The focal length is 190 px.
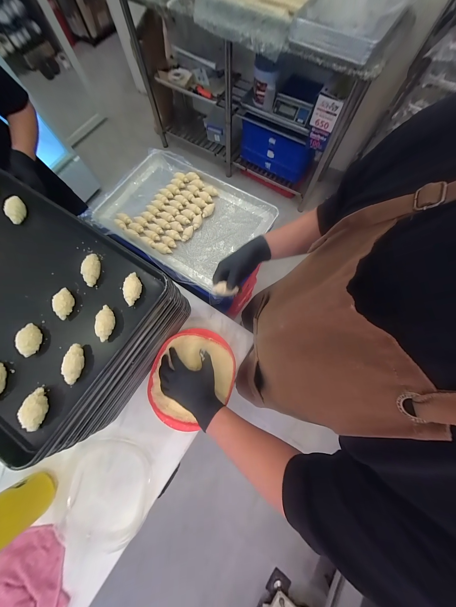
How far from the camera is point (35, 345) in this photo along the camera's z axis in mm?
365

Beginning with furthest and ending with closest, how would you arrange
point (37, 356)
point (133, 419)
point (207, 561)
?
point (207, 561), point (133, 419), point (37, 356)

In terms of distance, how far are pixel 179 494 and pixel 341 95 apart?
8.519 ft

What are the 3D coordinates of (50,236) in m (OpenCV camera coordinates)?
(-0.411, -0.155, 0.446)

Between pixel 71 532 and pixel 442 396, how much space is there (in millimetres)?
798

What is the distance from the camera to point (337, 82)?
1058 millimetres

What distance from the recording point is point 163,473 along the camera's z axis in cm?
51.5

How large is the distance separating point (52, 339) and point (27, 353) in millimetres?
40

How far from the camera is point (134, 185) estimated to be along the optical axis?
79.2 centimetres

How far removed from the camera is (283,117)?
1439 mm

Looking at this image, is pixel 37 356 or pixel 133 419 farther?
pixel 133 419

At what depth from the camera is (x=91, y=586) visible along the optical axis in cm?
43.9

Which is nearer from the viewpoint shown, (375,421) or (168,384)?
(375,421)

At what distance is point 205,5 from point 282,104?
2.139 ft

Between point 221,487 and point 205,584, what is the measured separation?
0.45 m

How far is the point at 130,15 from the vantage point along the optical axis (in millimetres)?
1413

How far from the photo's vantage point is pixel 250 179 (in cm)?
202.1

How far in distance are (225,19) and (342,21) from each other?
700 mm

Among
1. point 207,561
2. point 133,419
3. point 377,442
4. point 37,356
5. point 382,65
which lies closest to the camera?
point 377,442

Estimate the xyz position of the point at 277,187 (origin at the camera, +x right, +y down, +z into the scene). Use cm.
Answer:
(48.7, -114.9, 189.7)

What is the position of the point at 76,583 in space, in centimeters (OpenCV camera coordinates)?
(-34.9, 64.7, 44.5)

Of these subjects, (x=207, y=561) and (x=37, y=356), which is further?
(x=207, y=561)

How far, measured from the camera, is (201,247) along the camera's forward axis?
0.70m
